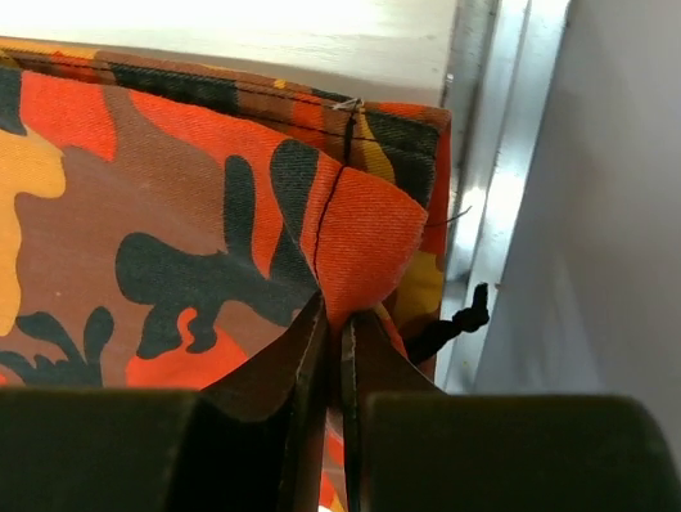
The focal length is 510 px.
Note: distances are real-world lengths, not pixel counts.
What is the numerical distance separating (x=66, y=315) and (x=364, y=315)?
0.434ft

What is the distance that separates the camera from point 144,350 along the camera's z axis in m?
0.193

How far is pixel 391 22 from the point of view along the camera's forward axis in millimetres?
145

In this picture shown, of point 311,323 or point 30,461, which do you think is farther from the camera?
point 311,323

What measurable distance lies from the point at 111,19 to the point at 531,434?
0.170 meters

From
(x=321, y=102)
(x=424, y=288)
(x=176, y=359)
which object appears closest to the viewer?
(x=321, y=102)

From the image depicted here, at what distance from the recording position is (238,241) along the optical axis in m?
0.161

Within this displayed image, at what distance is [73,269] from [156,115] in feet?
0.245

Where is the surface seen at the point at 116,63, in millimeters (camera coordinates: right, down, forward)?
(-67, -57, 150)

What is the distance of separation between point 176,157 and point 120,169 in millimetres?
21

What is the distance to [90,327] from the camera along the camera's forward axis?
19.5cm

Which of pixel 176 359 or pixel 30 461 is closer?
pixel 30 461

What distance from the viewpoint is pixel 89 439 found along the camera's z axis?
3.3cm

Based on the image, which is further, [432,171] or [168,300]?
[168,300]

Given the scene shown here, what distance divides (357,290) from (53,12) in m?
0.127

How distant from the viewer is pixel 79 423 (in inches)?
1.33

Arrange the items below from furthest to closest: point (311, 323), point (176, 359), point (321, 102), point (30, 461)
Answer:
point (176, 359), point (321, 102), point (311, 323), point (30, 461)

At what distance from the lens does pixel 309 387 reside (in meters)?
0.083

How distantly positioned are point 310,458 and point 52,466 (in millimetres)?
61

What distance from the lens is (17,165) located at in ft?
0.554

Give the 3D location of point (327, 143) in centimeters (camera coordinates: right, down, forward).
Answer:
(-0.4, -3.2, 14.1)

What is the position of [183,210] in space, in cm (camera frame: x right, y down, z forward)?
(-4.9, -1.4, 16.0)

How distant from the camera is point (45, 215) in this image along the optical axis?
17.6cm
